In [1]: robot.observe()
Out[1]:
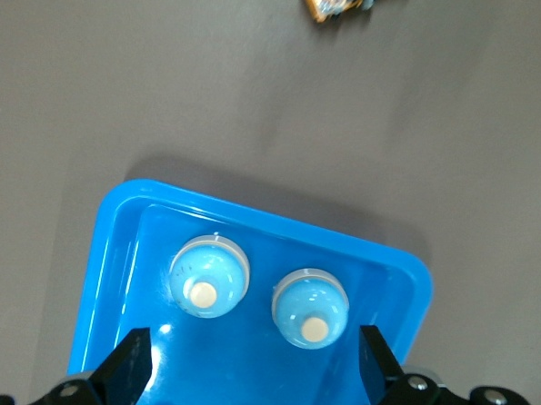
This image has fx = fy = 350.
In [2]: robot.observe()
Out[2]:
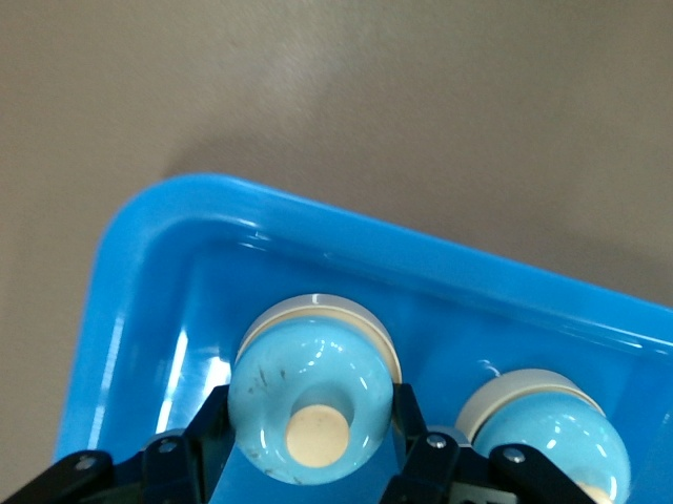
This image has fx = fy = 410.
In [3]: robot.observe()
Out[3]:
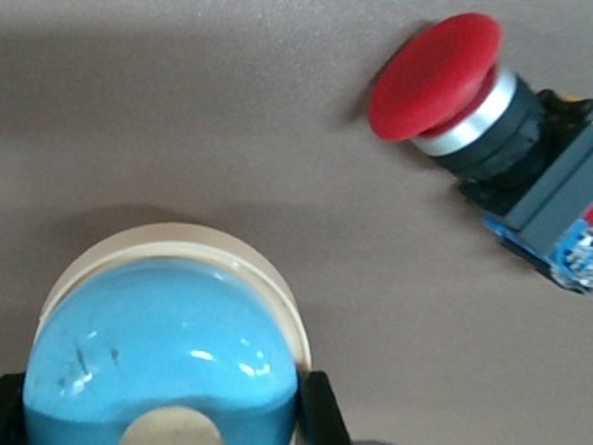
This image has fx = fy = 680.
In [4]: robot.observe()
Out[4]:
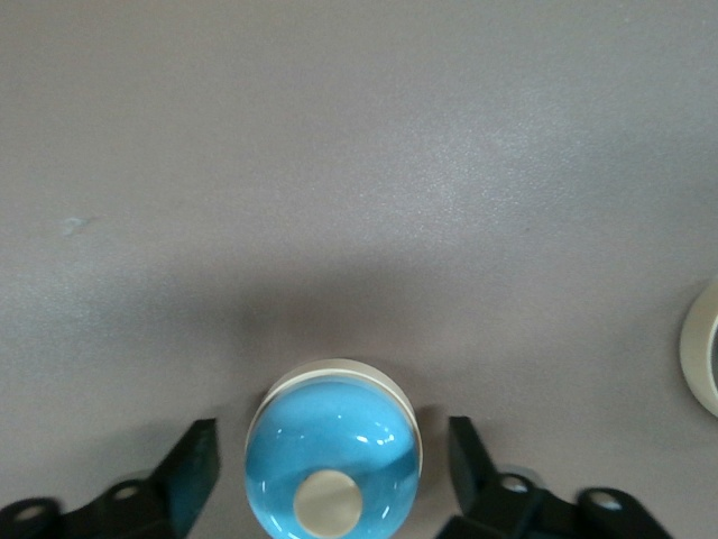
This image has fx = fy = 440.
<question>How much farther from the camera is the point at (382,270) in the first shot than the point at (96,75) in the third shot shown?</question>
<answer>12.9 centimeters.</answer>
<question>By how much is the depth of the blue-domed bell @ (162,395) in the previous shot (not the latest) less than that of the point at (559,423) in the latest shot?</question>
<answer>4.0 centimeters.</answer>
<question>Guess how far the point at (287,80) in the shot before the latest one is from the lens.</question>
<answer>Approx. 17.7 centimeters.</answer>
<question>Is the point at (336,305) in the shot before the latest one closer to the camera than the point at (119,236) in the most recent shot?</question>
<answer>No.</answer>
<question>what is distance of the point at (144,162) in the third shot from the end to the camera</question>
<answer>Approx. 14.8 centimeters.</answer>
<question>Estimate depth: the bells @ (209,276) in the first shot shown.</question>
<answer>Approx. 25.6 centimeters.</answer>
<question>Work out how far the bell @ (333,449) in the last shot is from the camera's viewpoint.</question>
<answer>Approx. 12.3 centimeters.</answer>
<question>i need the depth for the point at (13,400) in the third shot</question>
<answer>Approx. 13.9 centimeters.</answer>
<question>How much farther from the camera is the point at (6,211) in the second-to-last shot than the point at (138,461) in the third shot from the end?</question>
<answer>6.0 centimeters.</answer>
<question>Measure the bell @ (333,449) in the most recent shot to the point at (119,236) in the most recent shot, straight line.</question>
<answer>Approx. 11.0 centimeters.</answer>
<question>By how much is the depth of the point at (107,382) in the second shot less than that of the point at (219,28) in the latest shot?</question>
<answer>2.6 centimeters.</answer>
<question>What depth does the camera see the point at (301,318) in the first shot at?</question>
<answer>Approx. 26.6 centimeters.</answer>
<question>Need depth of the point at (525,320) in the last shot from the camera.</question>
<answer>Approx. 16.0 centimeters.</answer>
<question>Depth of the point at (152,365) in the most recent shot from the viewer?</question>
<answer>Approx. 16.2 centimeters.</answer>
